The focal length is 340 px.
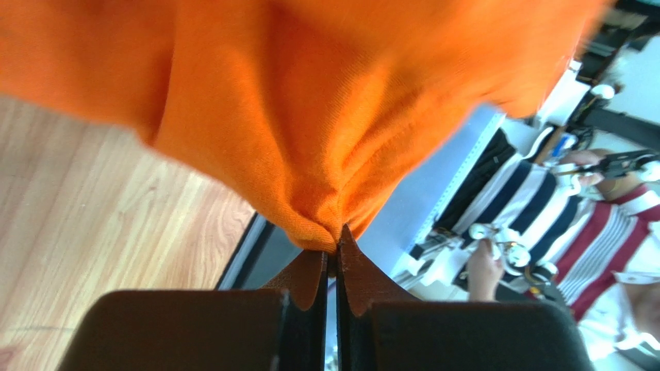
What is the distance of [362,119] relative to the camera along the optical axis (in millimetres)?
96

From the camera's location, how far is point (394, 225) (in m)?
0.509

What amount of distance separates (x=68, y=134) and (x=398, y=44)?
12.1cm

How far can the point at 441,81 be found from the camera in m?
0.097

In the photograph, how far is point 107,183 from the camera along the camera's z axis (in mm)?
143

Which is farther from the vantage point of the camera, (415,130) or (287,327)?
(415,130)

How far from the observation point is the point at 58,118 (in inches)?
4.57

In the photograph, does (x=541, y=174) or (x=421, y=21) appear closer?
(x=421, y=21)

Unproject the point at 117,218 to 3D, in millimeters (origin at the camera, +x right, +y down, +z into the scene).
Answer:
(-102, 14, 156)

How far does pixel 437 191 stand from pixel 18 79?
58.0 cm

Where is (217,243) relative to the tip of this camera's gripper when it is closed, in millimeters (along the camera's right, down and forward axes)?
(-77, 17, 73)

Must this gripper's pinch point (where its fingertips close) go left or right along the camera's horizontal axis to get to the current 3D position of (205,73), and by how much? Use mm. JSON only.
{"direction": "left", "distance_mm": 32}

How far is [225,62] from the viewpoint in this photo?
0.274ft

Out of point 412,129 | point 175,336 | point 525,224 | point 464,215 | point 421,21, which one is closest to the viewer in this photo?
point 175,336

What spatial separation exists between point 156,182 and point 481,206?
0.943m

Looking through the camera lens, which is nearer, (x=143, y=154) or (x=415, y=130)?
(x=415, y=130)

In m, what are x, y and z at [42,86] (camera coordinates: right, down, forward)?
(-0.089, -0.031, 0.101)

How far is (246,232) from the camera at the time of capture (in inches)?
9.44

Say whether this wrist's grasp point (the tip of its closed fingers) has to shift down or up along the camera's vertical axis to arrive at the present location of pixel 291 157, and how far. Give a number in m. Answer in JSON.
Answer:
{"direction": "up", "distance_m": 0.028}

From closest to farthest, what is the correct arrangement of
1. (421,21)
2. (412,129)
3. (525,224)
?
(421,21) → (412,129) → (525,224)

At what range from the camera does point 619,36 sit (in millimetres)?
3841

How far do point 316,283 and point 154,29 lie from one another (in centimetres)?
9.3

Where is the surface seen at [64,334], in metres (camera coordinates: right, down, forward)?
(-0.138, 0.074, 0.169)

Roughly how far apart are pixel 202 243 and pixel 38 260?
8.2 centimetres

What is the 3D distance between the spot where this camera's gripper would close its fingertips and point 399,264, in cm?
58.7

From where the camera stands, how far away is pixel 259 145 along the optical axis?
8.9 centimetres

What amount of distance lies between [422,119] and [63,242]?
0.155 m
